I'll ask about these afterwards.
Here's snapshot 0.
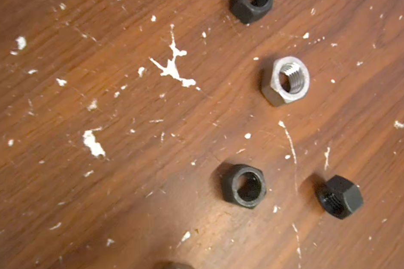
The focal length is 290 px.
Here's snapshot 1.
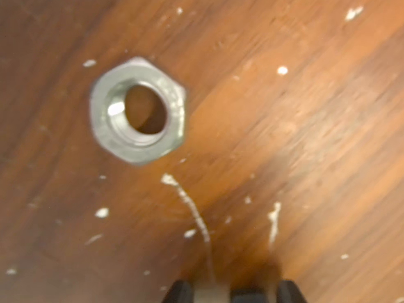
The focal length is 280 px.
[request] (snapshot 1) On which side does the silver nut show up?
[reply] Left
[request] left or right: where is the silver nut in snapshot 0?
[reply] Right
